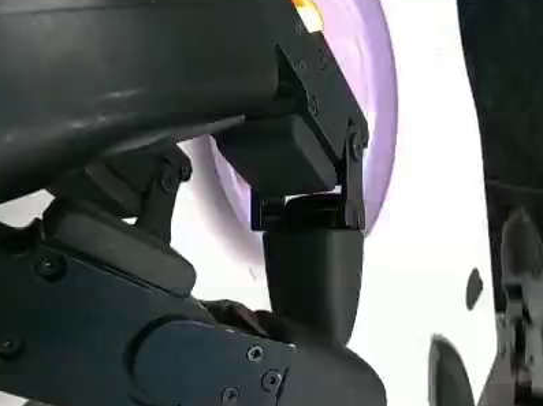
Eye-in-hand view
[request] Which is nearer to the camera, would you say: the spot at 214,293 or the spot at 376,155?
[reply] spot at 214,293
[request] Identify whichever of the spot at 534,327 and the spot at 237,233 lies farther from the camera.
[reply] spot at 237,233
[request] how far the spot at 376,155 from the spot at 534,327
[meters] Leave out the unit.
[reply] 0.215
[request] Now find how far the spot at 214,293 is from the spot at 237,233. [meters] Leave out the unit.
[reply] 0.039
